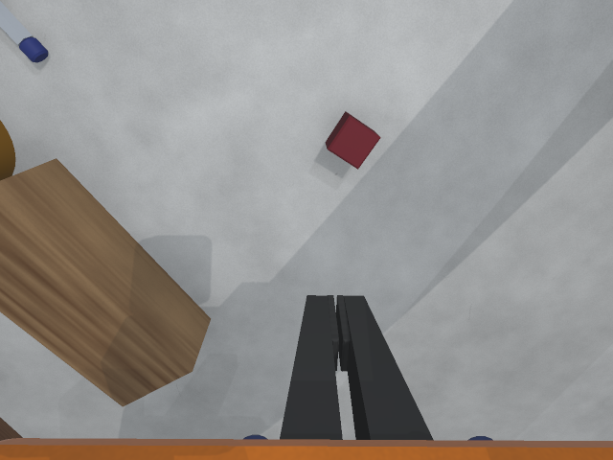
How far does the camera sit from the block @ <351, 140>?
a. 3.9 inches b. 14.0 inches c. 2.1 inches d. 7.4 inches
d
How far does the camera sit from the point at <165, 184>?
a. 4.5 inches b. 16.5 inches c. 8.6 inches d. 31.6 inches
c
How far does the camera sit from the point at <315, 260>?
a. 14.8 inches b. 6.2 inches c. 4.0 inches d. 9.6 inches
d
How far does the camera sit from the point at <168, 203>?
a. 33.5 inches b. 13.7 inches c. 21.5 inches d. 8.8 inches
d
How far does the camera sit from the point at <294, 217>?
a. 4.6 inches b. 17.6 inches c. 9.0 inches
c
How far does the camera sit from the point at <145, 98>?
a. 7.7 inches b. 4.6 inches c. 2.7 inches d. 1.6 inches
a
